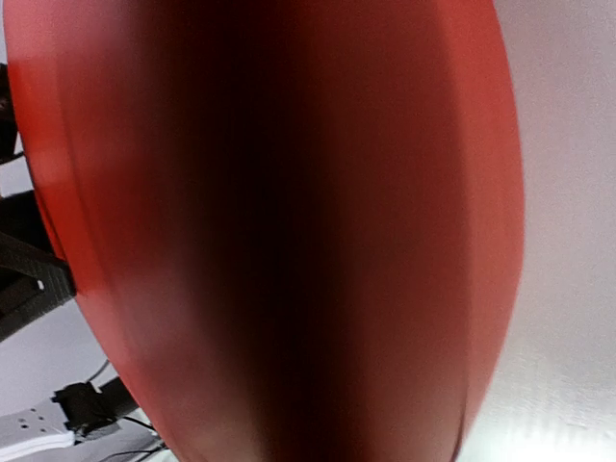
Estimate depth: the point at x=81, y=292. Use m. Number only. 0.113
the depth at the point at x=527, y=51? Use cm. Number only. 4.6
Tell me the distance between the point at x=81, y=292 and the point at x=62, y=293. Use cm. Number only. 1.2
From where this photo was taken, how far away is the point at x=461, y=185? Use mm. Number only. 61
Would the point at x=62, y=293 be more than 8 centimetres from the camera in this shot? Yes.
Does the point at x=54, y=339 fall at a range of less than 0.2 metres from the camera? No.
